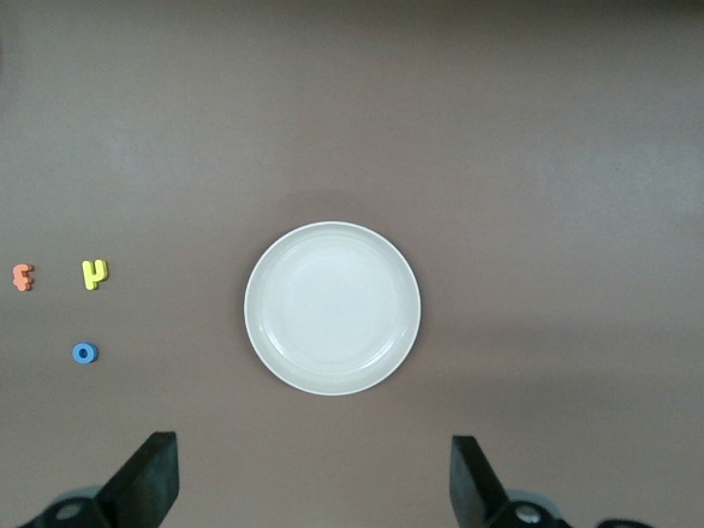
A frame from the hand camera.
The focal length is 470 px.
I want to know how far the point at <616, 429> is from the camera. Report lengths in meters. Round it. The point at <616, 429> sits about 0.56 m away.
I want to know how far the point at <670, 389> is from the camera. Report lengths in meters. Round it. The point at <670, 389> sits about 0.56 m away.
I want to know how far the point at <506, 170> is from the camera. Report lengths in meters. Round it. The point at <506, 170> sits about 0.54 m away.
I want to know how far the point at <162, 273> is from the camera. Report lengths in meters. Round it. The point at <162, 273> sits about 0.54 m away.
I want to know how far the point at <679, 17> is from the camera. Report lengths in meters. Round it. The point at <679, 17> sits about 0.52 m away.
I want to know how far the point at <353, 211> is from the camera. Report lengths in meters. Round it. The point at <353, 211> sits about 0.54 m away.
